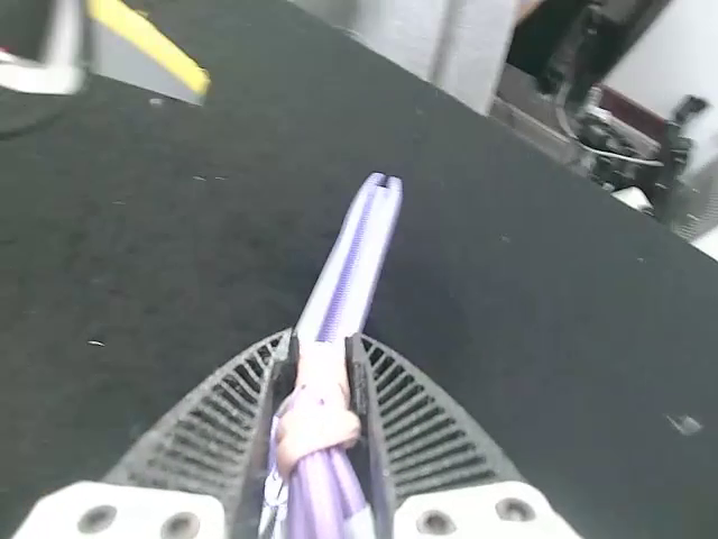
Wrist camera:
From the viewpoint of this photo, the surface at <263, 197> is 398 mm away.
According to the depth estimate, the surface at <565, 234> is 438 mm from the camera.
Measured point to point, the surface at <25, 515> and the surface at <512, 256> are 367 mm apart.
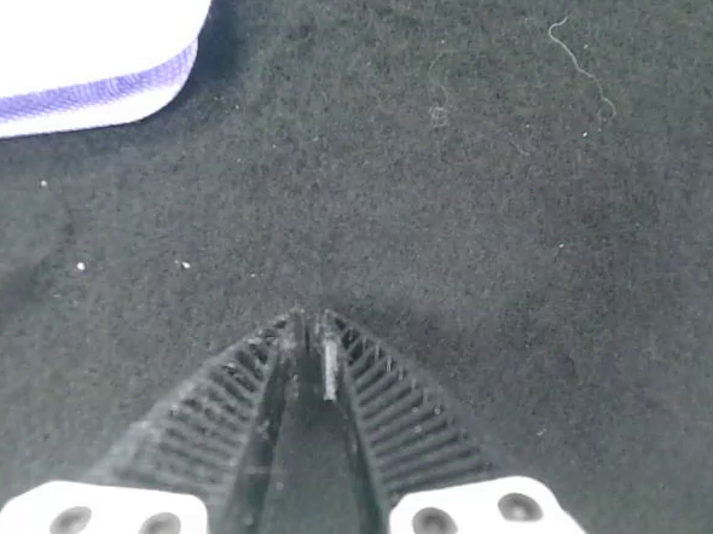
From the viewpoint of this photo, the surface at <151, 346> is 152 mm away.
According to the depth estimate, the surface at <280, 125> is 158 mm from the camera.
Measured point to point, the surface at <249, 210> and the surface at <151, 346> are 46 mm apart.
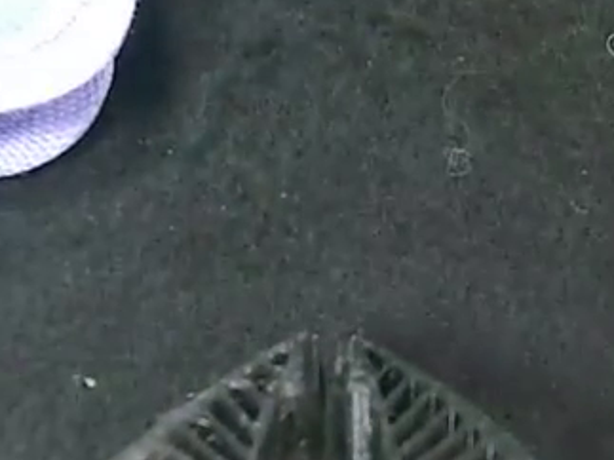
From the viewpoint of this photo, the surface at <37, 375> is 158 mm away.
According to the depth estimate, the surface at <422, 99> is 171 mm from the camera.
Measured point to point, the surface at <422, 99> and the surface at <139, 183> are 57 mm apart.
